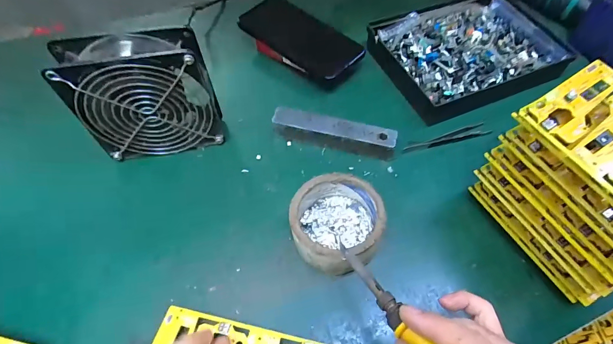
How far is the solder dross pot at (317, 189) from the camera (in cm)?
33.0
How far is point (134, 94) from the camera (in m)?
0.32
